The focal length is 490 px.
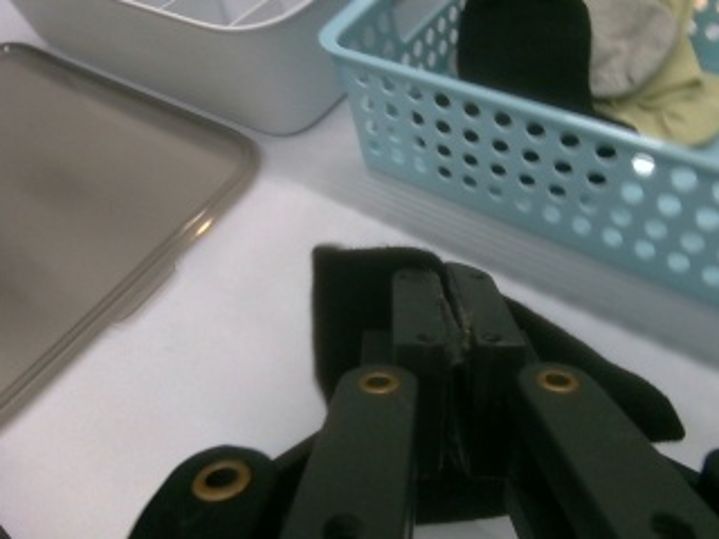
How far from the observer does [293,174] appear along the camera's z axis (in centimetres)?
30.6

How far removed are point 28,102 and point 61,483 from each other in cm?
30.6

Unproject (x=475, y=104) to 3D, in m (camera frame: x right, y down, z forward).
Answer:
(0.052, -0.074, 0.215)

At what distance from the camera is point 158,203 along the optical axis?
0.307 metres

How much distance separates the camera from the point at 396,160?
0.902 ft

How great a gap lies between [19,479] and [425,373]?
0.227 m

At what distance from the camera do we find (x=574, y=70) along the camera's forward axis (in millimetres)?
282

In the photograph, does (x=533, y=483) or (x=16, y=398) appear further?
(x=16, y=398)

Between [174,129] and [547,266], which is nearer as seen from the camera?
[547,266]

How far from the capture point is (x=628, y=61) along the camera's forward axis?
289 mm

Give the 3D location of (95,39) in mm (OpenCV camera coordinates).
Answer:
(-188, -165, 360)

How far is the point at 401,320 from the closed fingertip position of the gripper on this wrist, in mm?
28

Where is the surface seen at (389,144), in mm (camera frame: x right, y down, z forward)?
(17, -68, 267)

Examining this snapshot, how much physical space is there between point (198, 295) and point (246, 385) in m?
0.061

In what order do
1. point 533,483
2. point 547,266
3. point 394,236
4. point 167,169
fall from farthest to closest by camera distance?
1. point 167,169
2. point 394,236
3. point 547,266
4. point 533,483

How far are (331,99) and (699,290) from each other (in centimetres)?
24.2

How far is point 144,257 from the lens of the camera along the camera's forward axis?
28.5cm

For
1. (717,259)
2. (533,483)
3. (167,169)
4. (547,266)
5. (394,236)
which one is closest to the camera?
(533,483)

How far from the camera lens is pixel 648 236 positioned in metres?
0.207

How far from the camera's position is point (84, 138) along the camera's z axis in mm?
355

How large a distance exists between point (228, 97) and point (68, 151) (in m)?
0.124

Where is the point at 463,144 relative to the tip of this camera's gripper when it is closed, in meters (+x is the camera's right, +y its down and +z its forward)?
(0.034, -0.067, 0.121)

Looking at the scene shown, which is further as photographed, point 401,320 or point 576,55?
point 576,55

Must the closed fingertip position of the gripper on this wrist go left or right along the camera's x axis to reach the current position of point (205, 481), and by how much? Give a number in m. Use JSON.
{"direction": "left", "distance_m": 0.034}

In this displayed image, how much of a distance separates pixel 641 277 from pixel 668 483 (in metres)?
0.210

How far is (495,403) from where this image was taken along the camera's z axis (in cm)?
7.7

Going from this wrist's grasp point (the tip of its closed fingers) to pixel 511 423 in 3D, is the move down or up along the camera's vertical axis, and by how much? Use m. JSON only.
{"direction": "down", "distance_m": 0.018}
